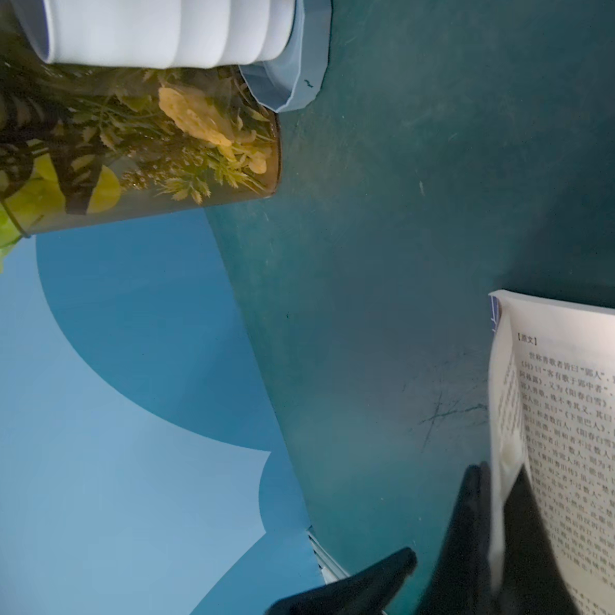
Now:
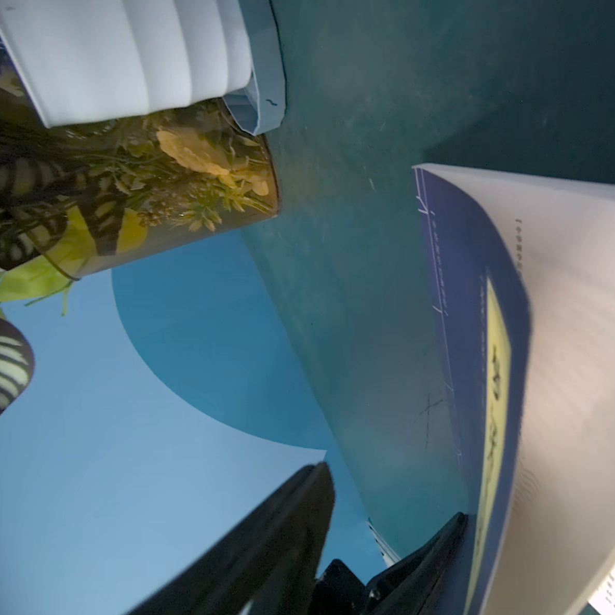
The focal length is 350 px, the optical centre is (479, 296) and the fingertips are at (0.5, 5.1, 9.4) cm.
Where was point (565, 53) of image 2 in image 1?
out of view
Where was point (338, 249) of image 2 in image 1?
[352, 244]
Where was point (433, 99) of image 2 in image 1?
[529, 123]
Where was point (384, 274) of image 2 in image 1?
[411, 279]
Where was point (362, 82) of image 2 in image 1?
[437, 88]
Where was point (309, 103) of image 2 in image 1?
[356, 94]
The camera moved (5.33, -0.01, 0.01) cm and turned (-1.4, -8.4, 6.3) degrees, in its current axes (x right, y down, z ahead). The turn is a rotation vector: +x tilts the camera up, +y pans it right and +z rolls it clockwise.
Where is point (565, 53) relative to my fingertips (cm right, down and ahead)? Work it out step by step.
In image 1: out of view, so can't triangulate
Depth by eye ~ 9.8 cm
Right of the camera ~ 2.4 cm
Down from the camera ~ -6.3 cm
From the fingertips = (right, down, depth) - fingertips = (2.4, -6.3, 9.8) - (0.5, 5.1, 9.4) = (1.9, -11.4, 0.4) cm
Would the fingertips close on that exact spot? no
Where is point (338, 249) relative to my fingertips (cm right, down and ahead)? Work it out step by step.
In image 1: (352, 244)
Lens distortion: small
With the camera's turn undone = (352, 244) rotated by (1.4, 8.4, -6.3) degrees = (402, 249)
Disparity in x = 402 - 338 = 64 px
Pixels from centre = 402 - 479 = -77 px
Depth = (focal length * move right - pixels from centre * move ahead) / disparity = (350 * 5.33 - (-77) * 0.01) / 64 = (1865.5 - (-0.77)) / 64 = 1866.27 / 64 = 29.2 cm
Right of the camera ~ -11.8 cm
Down from the camera ~ -3.7 cm
From the fingertips = (right, down, depth) - fingertips = (-11.8, -3.7, 29.2) - (0.5, 5.1, 9.4) = (-12.3, -8.8, 19.8) cm
Would the fingertips close on that exact spot? no
